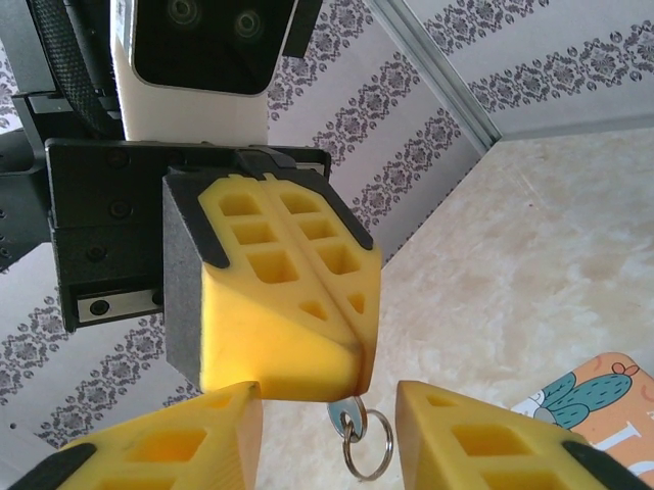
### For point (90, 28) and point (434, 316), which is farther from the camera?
Point (434, 316), I'd say.

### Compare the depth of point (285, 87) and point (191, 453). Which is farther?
I think point (285, 87).

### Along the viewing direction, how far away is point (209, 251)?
9.0 cm from the camera.

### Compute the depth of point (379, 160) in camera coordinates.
Looks like 75.8 cm.

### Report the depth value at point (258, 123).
14.1 cm.

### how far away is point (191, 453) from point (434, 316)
47.7 cm

